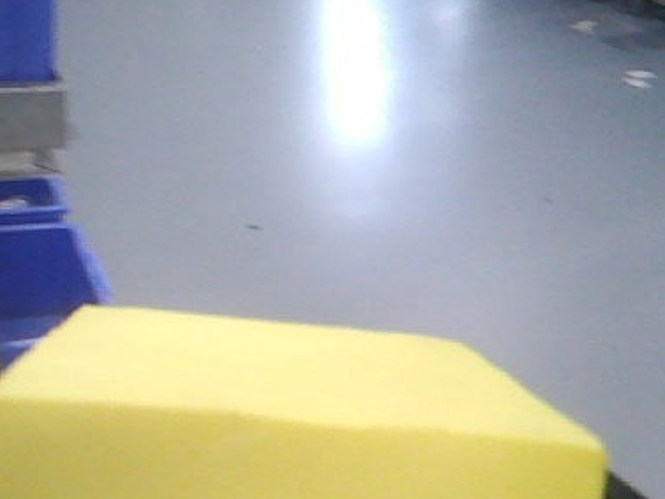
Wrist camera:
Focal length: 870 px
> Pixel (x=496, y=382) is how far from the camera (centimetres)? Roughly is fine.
~10 centimetres
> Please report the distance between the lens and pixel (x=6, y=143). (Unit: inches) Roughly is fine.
~36 inches
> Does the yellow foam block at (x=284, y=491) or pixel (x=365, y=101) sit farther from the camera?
pixel (x=365, y=101)
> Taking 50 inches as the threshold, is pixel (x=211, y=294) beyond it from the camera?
yep
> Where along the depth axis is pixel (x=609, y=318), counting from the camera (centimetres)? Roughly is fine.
~169 centimetres
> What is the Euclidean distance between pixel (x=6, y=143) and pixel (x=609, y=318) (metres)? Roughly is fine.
~1.20 metres
